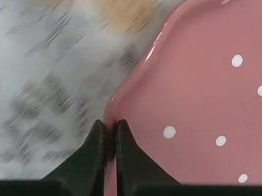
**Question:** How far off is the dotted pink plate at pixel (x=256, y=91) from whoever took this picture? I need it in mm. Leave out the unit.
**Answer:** 174

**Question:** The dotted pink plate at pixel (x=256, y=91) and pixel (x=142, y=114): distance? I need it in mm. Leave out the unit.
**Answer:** 66

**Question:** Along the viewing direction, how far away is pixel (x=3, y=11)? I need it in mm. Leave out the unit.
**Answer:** 130

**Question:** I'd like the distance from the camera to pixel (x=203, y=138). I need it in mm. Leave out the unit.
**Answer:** 177

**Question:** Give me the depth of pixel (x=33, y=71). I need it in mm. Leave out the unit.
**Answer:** 143

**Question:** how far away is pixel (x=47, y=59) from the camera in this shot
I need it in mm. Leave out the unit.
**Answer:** 142

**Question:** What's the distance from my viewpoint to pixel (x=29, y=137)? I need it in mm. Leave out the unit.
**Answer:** 154

